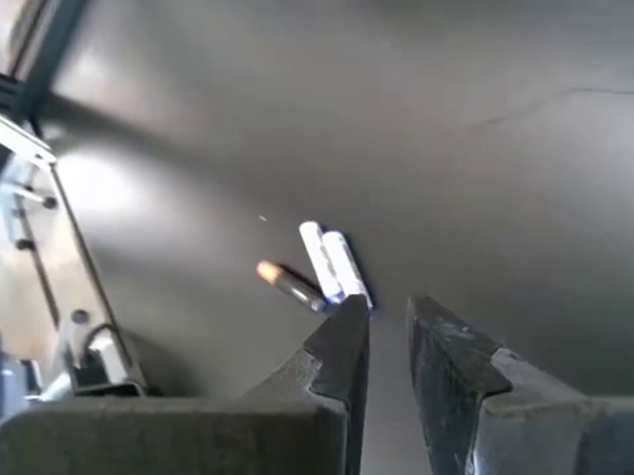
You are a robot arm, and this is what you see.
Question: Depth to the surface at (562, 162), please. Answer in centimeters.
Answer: 16.3

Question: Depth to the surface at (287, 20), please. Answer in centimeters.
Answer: 27.2

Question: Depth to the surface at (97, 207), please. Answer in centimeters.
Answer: 39.1

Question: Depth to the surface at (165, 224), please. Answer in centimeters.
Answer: 32.2

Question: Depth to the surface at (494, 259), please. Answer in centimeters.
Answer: 17.4

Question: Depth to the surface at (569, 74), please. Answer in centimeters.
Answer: 16.5

